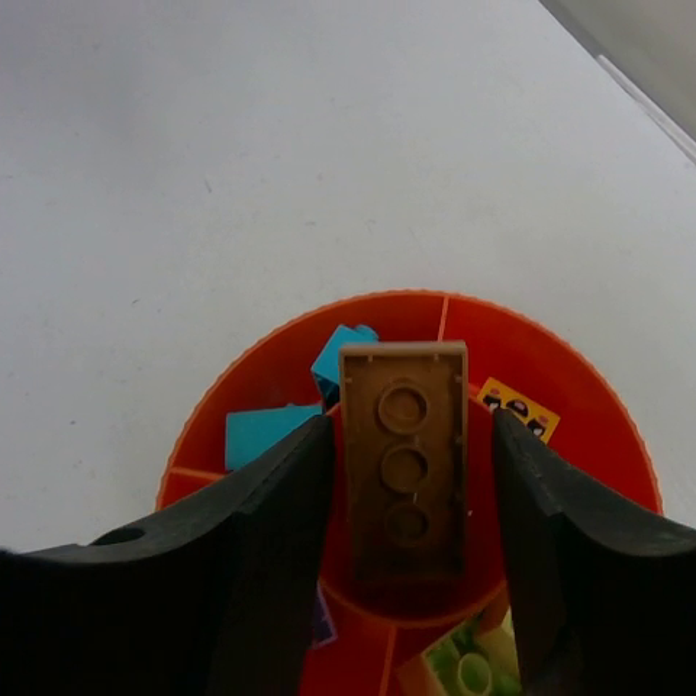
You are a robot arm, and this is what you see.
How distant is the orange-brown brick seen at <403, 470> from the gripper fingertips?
approximately 1.8 centimeters
